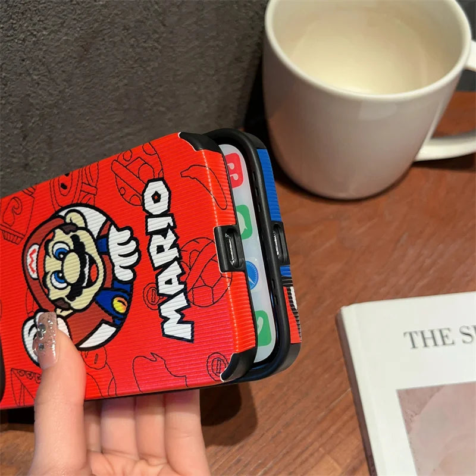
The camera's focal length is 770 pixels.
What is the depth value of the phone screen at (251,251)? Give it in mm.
242

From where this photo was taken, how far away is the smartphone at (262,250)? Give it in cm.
24.2

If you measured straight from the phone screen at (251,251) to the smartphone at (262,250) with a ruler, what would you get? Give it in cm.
0.3

